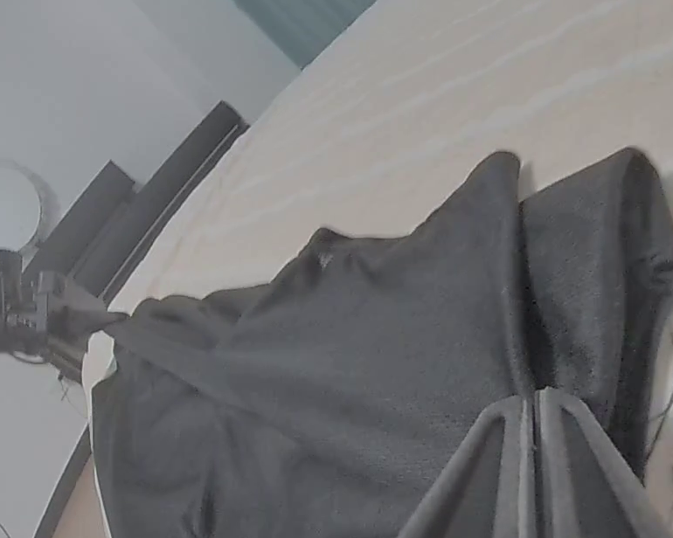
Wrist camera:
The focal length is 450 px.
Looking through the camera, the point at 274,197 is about 53.6 centimeters away.
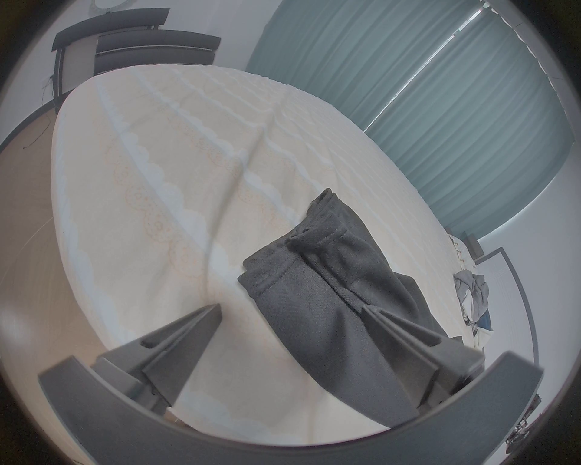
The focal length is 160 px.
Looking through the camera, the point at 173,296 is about 7.0 centimeters away.
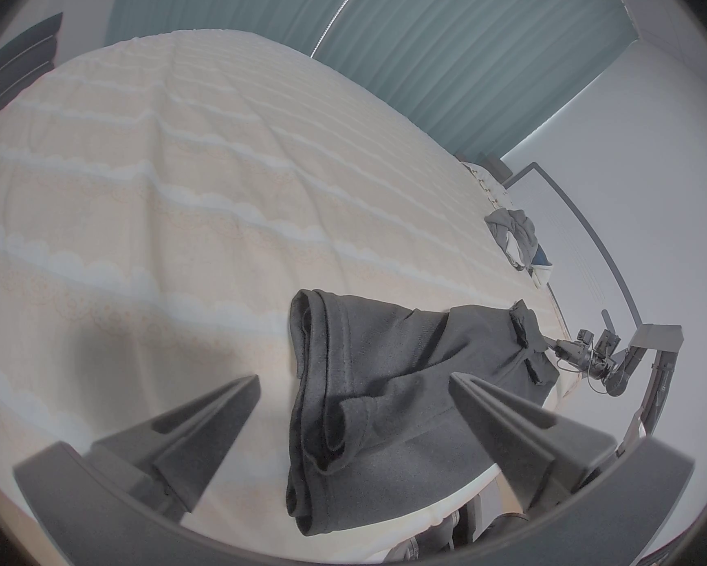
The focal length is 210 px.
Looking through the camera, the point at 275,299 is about 12.8 centimeters away.
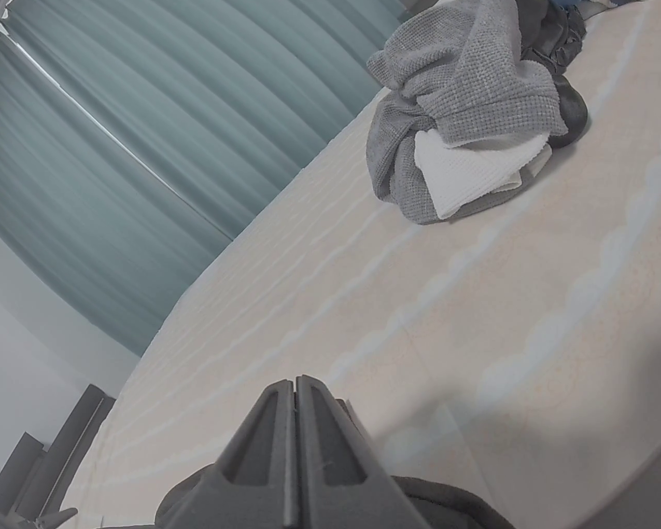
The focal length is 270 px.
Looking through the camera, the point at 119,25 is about 80.6 centimeters away.
